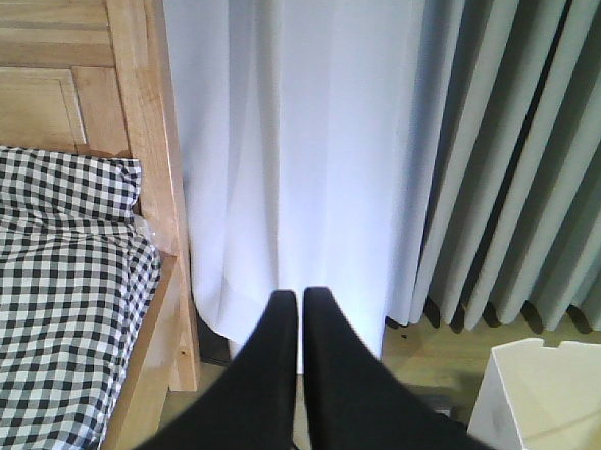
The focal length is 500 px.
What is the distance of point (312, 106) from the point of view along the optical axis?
0.850 m

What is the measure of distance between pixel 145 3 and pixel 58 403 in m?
0.505

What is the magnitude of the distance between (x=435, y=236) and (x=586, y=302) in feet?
1.708

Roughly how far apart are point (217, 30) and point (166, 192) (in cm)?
28.4

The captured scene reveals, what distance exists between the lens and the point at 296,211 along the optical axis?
92.3 centimetres

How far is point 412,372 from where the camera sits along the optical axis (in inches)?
49.26

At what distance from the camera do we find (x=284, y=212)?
0.909 metres

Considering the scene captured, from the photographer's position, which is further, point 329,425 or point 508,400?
point 508,400

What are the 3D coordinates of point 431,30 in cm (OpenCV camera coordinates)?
(23.2, -34.7, 88.6)

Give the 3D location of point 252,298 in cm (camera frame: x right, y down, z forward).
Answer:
(-9.5, 14.6, 101.6)

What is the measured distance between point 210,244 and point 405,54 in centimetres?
49.9

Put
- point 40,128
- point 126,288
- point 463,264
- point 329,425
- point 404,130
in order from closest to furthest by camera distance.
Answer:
point 329,425, point 126,288, point 40,128, point 404,130, point 463,264

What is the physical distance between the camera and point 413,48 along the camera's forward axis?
2.657 feet

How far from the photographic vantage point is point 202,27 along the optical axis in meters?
0.821

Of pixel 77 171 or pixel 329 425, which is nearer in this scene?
pixel 329 425

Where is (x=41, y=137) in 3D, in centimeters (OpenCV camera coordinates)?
(-40.9, -13.9, 79.6)

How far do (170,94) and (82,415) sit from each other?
18.55 inches

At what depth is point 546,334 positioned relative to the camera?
53.76 inches

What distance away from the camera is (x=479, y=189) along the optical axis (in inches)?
43.40

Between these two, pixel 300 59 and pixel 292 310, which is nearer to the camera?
pixel 292 310

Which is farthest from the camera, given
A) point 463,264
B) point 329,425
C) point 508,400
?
point 463,264

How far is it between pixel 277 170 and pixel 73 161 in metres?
0.323

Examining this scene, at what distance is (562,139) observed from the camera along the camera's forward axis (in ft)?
3.442
